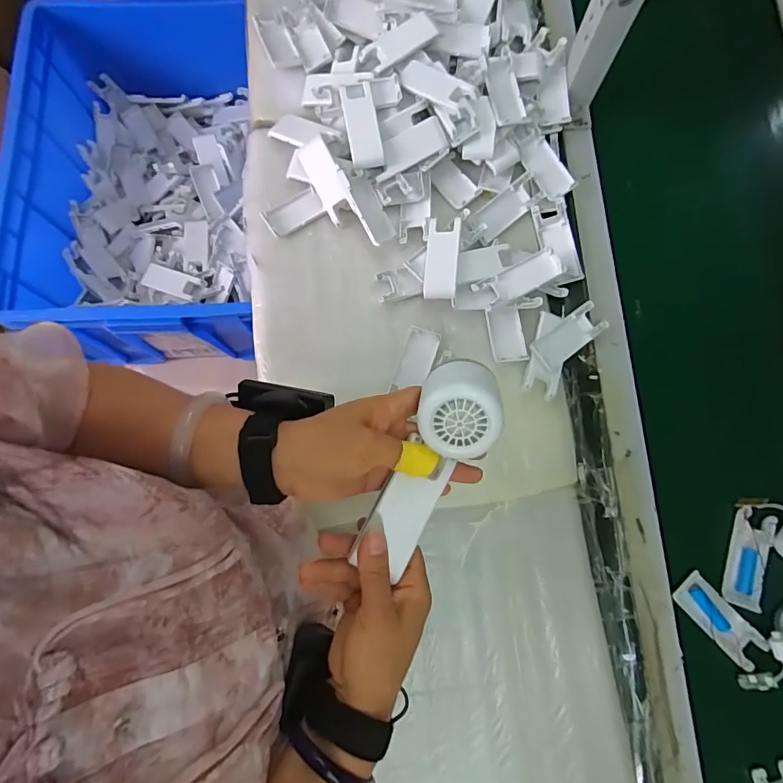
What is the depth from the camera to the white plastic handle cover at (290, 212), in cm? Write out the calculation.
Edge pixels: (269, 228), (320, 199)
Physical size across the view ~ 7.4 cm
Size in pixels = sqrt((320 - 269)**2 + (228 - 199)**2) = 59 px
Focal length ~ 470 px
Distance = focal length * physical size / size in pixels = 470 * 7.4 / 59 = 58.9 cm
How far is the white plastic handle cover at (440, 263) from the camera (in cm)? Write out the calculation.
Edge pixels: (456, 217), (449, 300)
Physical size across the view ~ 9.8 cm
Size in pixels = sqrt((456 - 449)**2 + (300 - 217)**2) = 83 px
Distance = focal length * physical size / size in pixels = 470 * 9.8 / 83 = 55.5 cm
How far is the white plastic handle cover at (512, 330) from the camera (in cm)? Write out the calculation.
Edge pixels: (522, 298), (521, 361)
Physical size across the view ~ 7.3 cm
Size in pixels = sqrt((522 - 521)**2 + (361 - 298)**2) = 63 px
Distance = focal length * physical size / size in pixels = 470 * 7.3 / 63 = 54.5 cm
